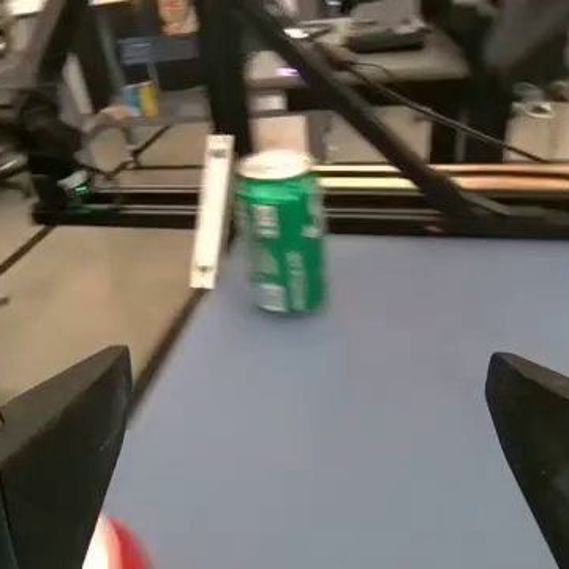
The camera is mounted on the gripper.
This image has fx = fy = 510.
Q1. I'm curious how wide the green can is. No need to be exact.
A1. The estimated width of the green can is 2 in.

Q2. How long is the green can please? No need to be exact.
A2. The longest measurement of the green can is around 5 in.

